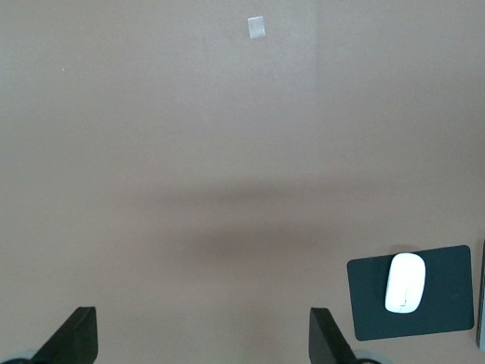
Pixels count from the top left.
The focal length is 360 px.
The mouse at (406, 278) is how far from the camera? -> 61.6 cm
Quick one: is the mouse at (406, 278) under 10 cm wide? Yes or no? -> yes
